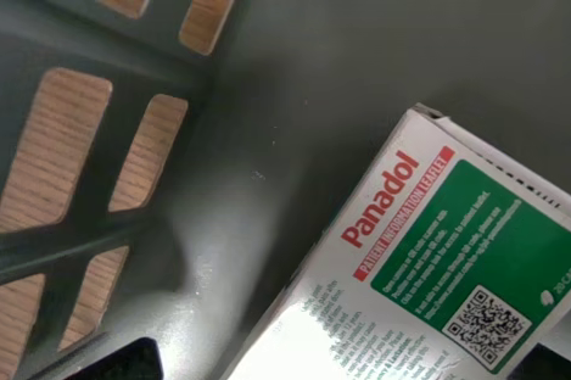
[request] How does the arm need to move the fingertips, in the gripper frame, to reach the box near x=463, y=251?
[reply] Right by 3 cm / up by 3 cm / forward by 1 cm
